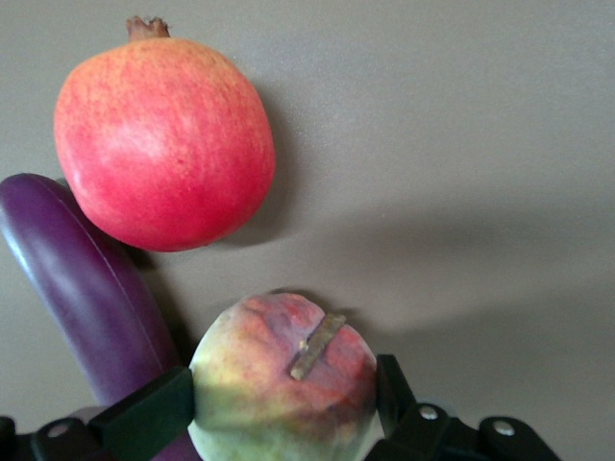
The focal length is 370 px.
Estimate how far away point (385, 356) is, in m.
0.145
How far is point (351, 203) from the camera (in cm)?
17.8
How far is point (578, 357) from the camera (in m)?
0.172
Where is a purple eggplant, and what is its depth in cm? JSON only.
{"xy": [84, 276], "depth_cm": 15.9}
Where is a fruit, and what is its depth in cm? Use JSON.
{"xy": [163, 132], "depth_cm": 11.4}
